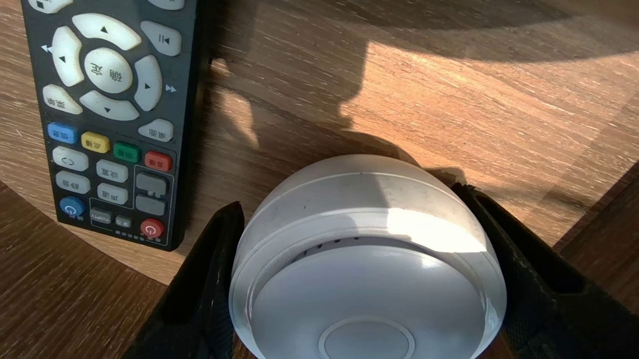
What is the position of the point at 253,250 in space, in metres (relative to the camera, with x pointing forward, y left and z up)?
(0.072, 0.015, -0.016)

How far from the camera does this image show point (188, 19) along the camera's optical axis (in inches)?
3.56

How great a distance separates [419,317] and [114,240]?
0.480 ft

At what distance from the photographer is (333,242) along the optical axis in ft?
0.222

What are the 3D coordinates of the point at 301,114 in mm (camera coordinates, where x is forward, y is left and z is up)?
(118, 7, 24)

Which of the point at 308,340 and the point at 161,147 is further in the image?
the point at 161,147

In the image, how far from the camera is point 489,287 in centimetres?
7.2

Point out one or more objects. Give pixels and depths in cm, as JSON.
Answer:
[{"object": "black remote control", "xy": [108, 115], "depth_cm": 10.8}]

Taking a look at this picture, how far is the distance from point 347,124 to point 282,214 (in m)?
0.056

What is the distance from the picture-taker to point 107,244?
15.4 cm

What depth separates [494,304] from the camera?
0.074 meters

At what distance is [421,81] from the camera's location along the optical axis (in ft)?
0.352

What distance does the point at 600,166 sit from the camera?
11.6 centimetres

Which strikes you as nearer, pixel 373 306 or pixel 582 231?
pixel 373 306

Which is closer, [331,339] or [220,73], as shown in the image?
[331,339]

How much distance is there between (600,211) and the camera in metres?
0.126

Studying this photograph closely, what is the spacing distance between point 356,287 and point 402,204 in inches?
0.80
